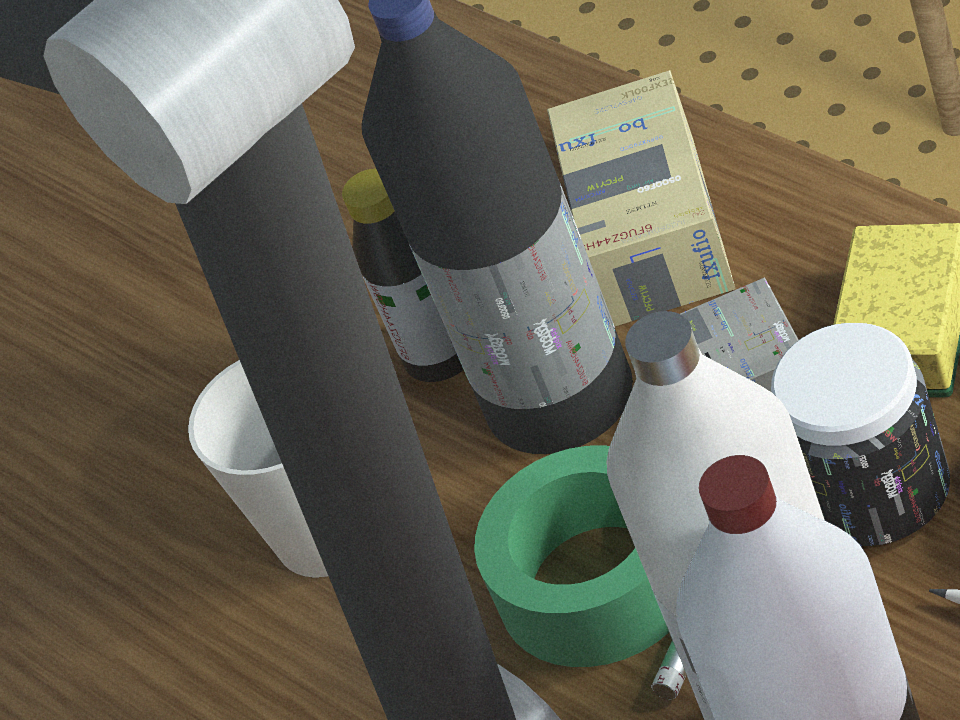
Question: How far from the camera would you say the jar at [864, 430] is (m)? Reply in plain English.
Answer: The camera depth at the jar at [864, 430] is 1.63 meters.

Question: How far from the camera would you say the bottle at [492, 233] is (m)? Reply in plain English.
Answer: The camera depth at the bottle at [492, 233] is 1.68 meters.

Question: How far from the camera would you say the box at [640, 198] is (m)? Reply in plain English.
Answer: The camera depth at the box at [640, 198] is 1.83 meters.

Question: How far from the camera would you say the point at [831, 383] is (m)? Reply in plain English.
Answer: The camera depth at the point at [831, 383] is 1.65 meters.

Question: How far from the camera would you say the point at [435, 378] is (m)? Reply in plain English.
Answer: The camera depth at the point at [435, 378] is 1.87 meters.

